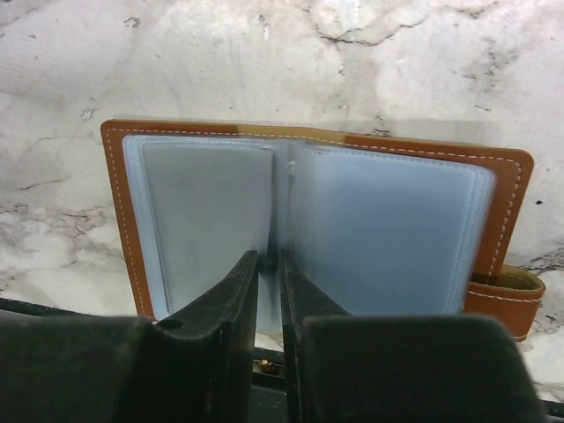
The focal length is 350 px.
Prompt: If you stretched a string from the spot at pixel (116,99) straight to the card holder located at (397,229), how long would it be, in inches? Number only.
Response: 4.8

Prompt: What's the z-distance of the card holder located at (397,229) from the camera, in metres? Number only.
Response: 0.121

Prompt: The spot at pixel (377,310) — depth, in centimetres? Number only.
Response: 13.6

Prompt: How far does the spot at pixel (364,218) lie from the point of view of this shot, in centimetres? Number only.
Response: 12.4

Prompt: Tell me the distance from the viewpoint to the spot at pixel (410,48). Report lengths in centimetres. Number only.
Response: 11.4

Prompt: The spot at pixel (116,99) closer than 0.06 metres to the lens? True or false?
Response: false

